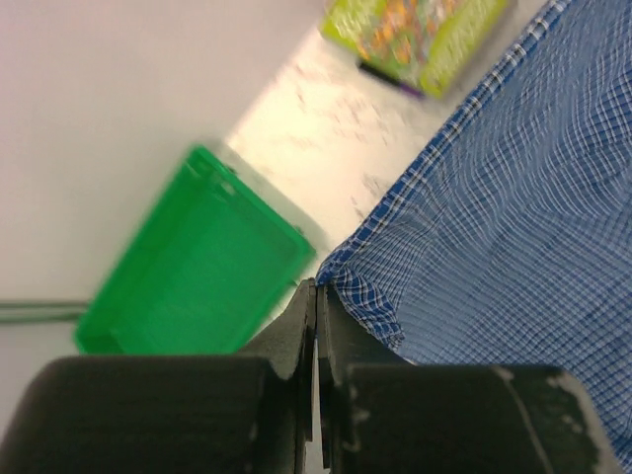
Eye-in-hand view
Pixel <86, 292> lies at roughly 63.5 centimeters from the camera.
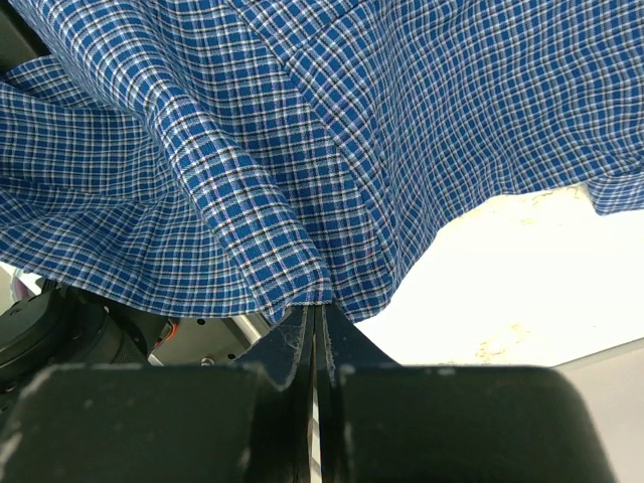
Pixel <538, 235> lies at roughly 26.5 centimeters from the camera.
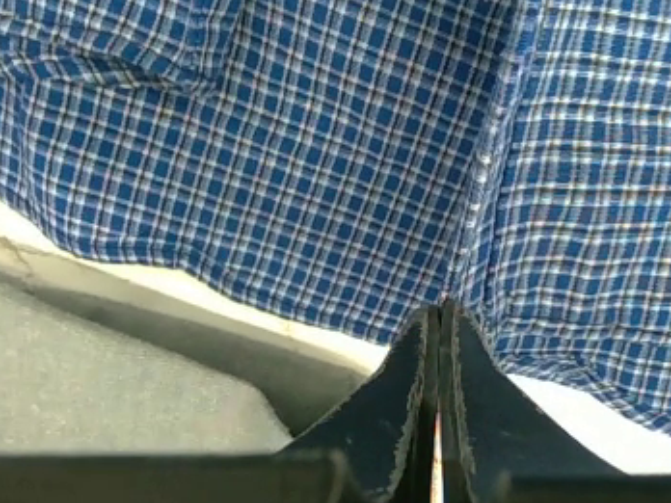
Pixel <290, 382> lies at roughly 23.3 centimeters from the camera.
